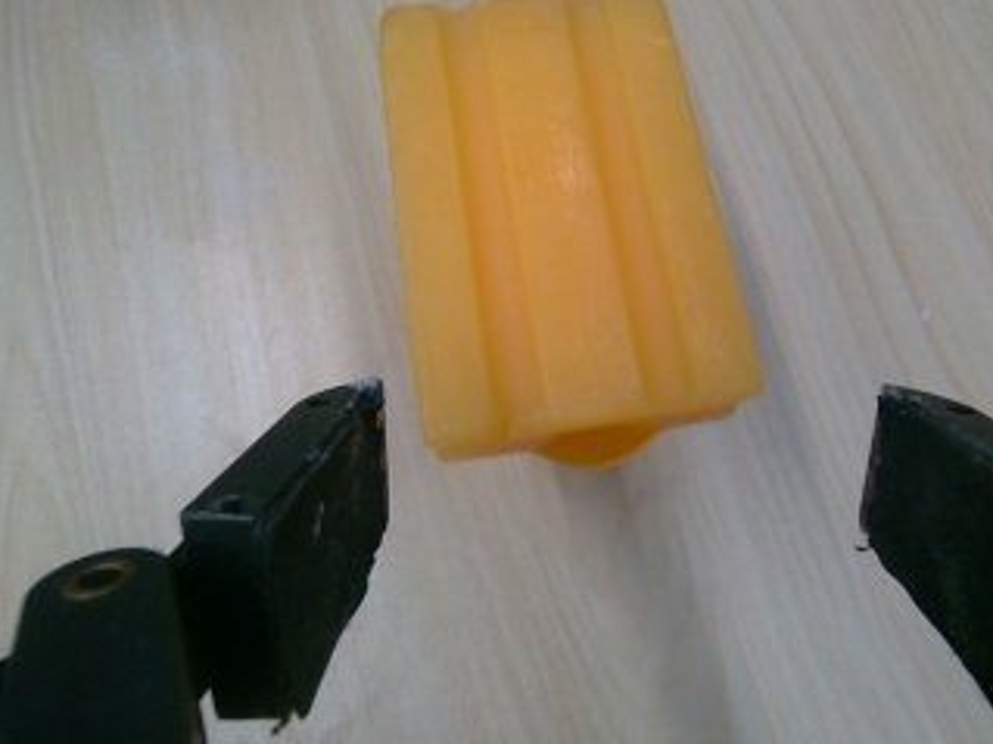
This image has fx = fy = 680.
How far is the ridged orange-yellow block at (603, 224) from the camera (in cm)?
14.8
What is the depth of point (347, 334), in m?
0.229
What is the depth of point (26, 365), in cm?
22.2
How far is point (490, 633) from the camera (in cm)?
20.4
